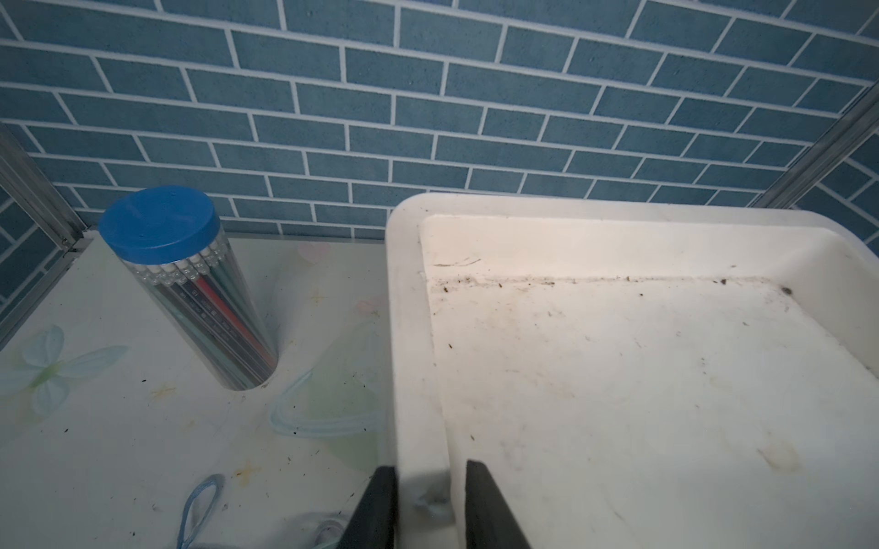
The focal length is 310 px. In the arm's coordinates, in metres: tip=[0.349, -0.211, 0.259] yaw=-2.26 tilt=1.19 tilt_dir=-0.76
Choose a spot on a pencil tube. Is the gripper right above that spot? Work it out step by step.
Pencil tube: pixel (190, 285)
Where the gripper would land: (429, 468)
Offset right in the image ≈ -0.168 m
Offset up in the image ≈ 0.134 m
Image right, in the arm's axes = (cos(yaw), sin(yaw)) = (cos(-2.26), sin(-2.26)) = (-0.636, -0.772)
Image up, in the arm's axes = (-sin(yaw), cos(yaw)) = (0.772, -0.636)
Move = offset right × image right + offset up × image up = -0.168 × (-0.636, -0.772) + 0.134 × (0.772, -0.636) = (0.210, 0.044) m
Target = tip + move = (0.349, -0.211) + (0.210, 0.044) = (0.559, -0.167) m
Length of the move = √(0.210² + 0.044²) = 0.215 m
Lined up (within 0.02 m)? 0.215 ≥ 0.02, so no
